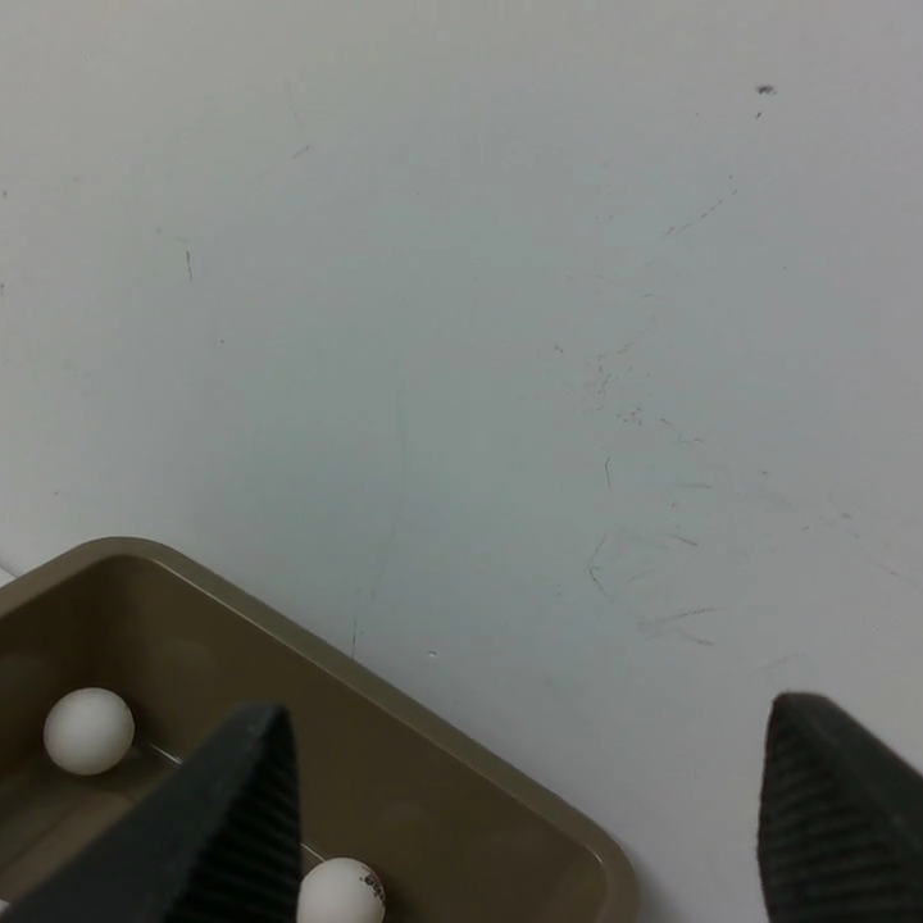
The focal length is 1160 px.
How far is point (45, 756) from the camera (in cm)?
56.3
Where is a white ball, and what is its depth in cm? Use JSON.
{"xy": [91, 719], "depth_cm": 54.7}
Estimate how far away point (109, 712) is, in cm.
55.2
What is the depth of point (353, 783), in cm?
55.7
